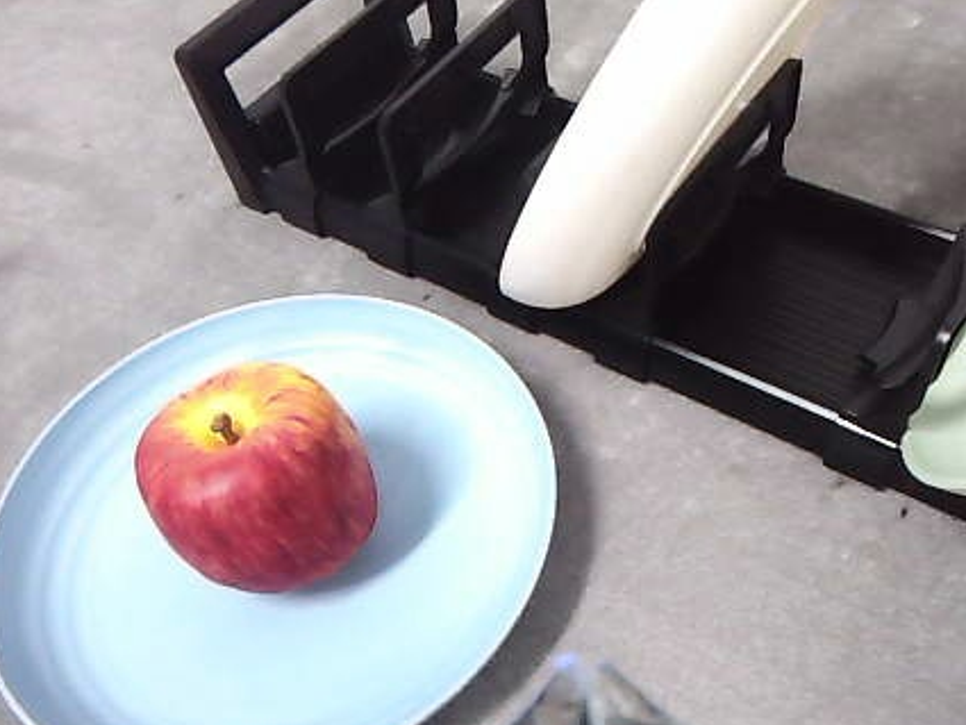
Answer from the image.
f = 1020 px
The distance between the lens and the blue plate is 342 millimeters.
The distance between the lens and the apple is 308 millimeters.
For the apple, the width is 68 millimeters.
